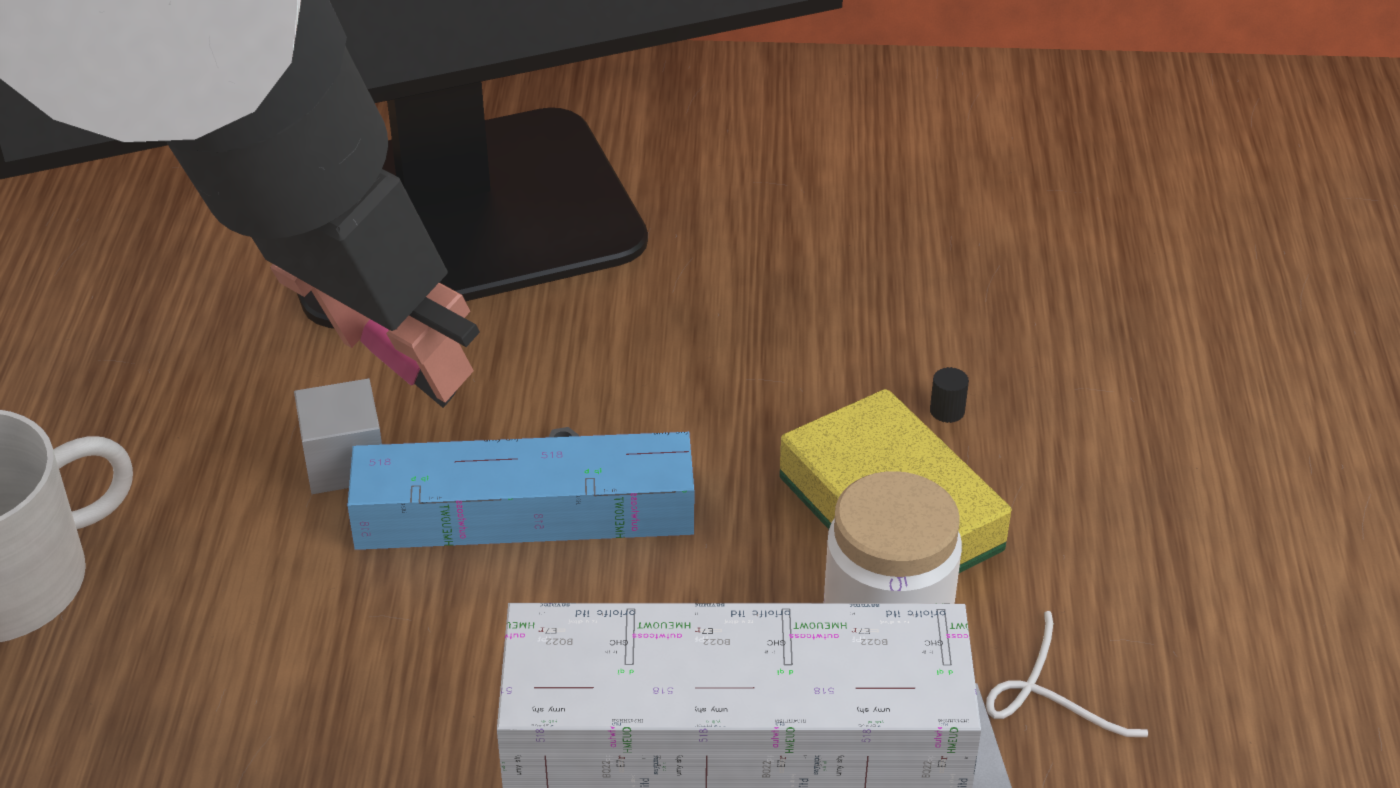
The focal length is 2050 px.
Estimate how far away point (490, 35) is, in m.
1.23
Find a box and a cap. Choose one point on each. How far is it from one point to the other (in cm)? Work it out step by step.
Box: pixel (521, 490), depth: about 108.2 cm
Cap: pixel (949, 394), depth: about 115.8 cm
Difference in the image plane: about 24.1 cm
Depth difference = 115.8 - 108.2 = 7.6 cm
Distance = sqrt(difference in the image plane^2 + depth difference^2) = sqrt(24.1^2 + 7.6^2) = 25.3 cm
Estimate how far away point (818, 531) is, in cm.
110.9
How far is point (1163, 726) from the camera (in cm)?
101.3
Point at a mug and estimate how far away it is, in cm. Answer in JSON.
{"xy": [45, 521], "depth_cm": 102.9}
